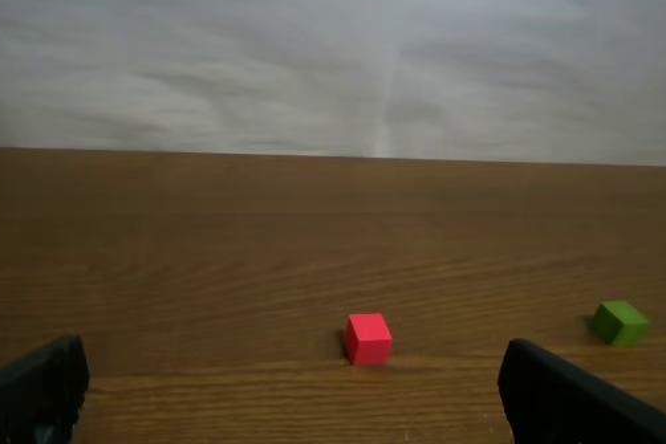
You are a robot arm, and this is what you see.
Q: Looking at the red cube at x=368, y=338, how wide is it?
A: Something like 1.4 inches.
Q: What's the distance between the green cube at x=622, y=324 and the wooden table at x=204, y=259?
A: I get 14.4 inches.
